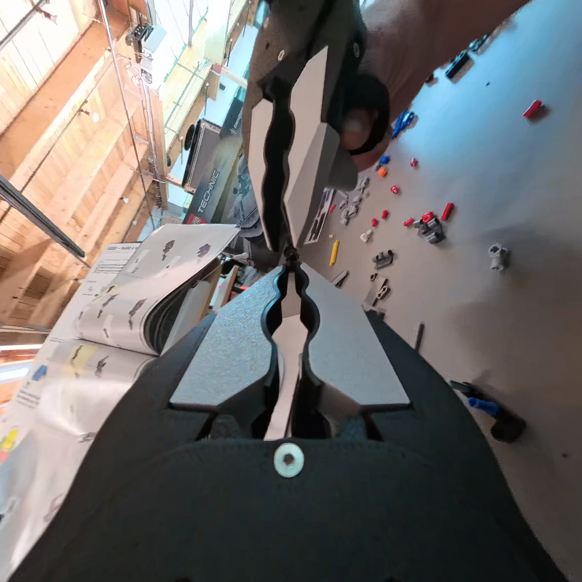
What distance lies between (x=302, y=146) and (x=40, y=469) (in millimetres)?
471

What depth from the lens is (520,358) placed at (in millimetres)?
134

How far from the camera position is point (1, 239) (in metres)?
3.216

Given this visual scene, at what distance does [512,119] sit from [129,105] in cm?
639.3

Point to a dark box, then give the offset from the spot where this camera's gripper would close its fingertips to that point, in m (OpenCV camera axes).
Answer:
(214, 188), offset (-0.194, -0.243, 0.467)

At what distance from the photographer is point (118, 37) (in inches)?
138.48

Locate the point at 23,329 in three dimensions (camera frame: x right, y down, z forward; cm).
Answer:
(-423.8, 61.3, 387.3)

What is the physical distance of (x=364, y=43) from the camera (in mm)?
123

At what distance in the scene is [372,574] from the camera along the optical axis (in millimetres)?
37

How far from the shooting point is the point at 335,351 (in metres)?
0.078

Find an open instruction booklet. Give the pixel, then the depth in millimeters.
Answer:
(126, 299), 349 millimeters

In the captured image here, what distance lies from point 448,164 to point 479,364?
18.8 cm

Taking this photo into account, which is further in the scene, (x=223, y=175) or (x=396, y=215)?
(x=223, y=175)

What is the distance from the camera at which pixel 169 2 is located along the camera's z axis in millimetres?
4178

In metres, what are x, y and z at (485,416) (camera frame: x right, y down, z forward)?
(0.110, 0.071, 0.139)

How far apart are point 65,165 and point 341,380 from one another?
5.595 meters

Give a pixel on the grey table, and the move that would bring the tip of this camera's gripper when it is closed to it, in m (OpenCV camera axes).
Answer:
(503, 315), offset (0.129, 0.030, -0.004)

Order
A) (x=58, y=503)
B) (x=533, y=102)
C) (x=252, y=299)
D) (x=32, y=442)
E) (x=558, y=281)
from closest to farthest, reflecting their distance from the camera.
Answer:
(x=252, y=299) → (x=558, y=281) → (x=533, y=102) → (x=58, y=503) → (x=32, y=442)

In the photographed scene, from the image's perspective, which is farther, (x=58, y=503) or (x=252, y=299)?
(x=58, y=503)

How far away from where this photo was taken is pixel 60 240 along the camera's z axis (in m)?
3.679

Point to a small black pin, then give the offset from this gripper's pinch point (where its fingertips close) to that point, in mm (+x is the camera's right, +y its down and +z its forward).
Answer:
(291, 254), offset (0, -7, -3)
